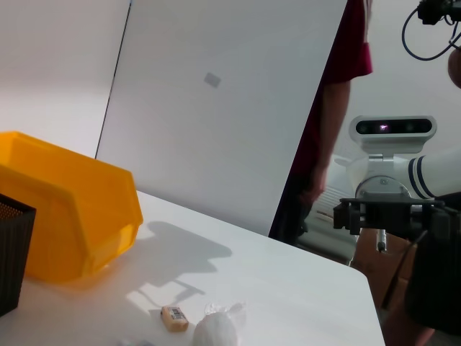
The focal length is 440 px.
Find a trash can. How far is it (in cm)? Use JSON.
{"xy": [13, 259], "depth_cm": 41.0}
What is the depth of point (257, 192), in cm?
89.2
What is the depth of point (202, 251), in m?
0.71
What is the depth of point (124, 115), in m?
0.91
